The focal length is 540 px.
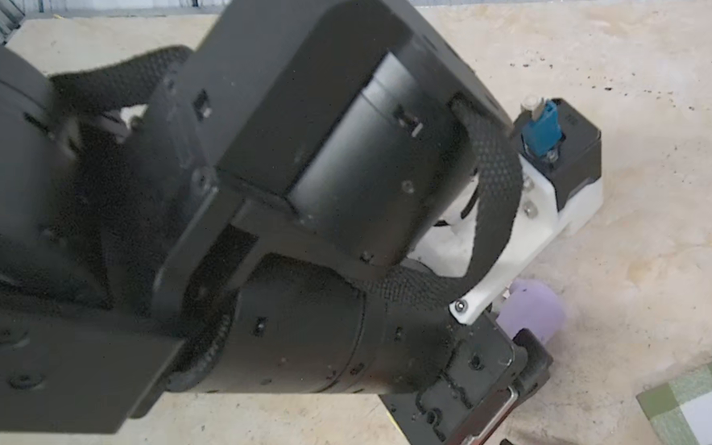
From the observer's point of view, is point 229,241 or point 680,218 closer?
point 229,241

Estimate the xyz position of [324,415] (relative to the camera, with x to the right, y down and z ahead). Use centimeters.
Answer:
(-1.9, 11.7, 35.3)

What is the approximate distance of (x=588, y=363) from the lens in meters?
0.30

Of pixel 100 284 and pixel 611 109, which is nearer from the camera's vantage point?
pixel 100 284

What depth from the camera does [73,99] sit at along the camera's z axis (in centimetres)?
16.9

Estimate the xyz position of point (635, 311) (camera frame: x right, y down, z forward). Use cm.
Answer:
(17.1, 5.0, 30.2)

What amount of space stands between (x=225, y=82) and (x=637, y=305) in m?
0.27

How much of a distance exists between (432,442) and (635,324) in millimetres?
158

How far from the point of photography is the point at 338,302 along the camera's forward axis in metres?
0.18

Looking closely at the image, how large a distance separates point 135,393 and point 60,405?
0.01 metres

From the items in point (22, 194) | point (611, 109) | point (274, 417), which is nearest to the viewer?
point (22, 194)

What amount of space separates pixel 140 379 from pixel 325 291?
5.3 cm

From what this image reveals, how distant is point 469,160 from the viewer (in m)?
0.14

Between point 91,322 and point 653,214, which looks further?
point 653,214

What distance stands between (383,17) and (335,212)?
44 mm

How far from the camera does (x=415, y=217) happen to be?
0.14m

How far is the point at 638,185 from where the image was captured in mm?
351

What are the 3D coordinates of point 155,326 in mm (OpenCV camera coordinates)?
(-45, 24, 143)

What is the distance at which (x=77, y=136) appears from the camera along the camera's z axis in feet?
0.53

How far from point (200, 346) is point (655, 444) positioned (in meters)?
0.24

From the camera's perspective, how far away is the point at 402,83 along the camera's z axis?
0.13 meters

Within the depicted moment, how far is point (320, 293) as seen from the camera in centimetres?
17.2

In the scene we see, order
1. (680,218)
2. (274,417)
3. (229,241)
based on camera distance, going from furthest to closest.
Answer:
(274,417) > (680,218) > (229,241)
